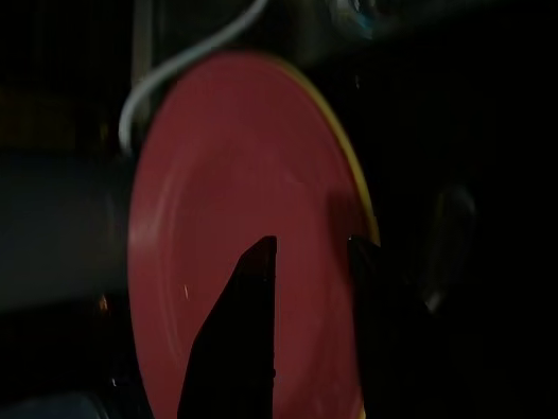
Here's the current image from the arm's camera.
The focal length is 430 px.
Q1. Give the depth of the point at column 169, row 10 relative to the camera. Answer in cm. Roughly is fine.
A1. 43 centimeters.

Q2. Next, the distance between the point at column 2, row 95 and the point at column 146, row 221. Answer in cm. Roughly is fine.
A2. 24 centimeters.

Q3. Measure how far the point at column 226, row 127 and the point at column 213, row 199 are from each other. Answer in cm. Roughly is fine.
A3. 4 centimeters.

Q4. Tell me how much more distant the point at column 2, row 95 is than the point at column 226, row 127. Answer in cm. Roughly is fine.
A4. 18 centimeters.

